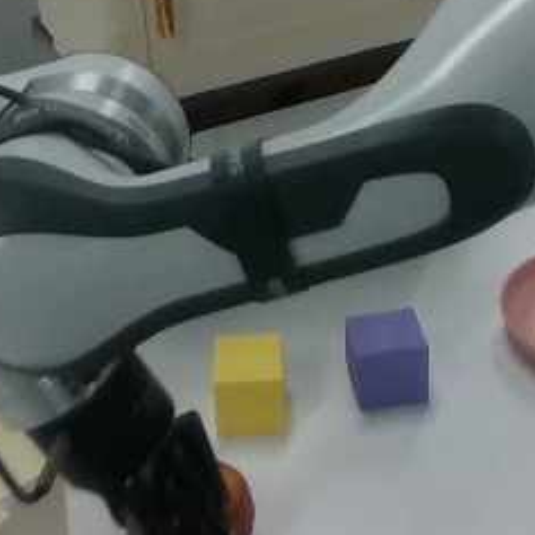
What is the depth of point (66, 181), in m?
0.564
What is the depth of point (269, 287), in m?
0.567
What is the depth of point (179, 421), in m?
0.820
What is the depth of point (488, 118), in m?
0.537
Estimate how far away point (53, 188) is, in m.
0.557
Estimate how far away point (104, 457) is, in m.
0.725
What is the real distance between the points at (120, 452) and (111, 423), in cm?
1.8
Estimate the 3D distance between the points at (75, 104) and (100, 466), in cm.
21.1
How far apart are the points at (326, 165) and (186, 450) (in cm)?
29.0
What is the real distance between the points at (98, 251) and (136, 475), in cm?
22.4
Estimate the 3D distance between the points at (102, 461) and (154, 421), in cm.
3.5
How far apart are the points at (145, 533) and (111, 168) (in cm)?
24.2
